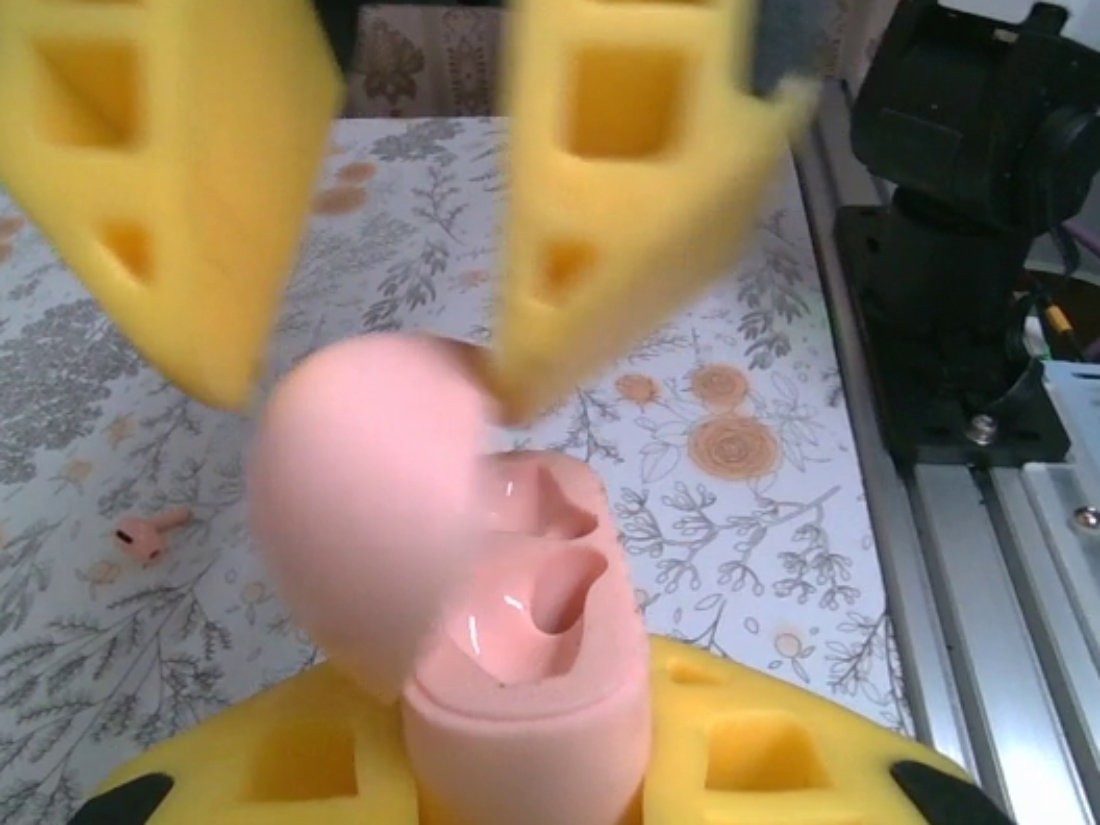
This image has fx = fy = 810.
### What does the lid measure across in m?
About 0.018 meters

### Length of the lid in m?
About 0.029 meters

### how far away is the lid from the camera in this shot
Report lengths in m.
About 0.057 meters

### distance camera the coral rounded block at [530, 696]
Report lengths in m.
About 0.058 meters

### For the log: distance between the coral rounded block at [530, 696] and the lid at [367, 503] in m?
About 0.018 meters

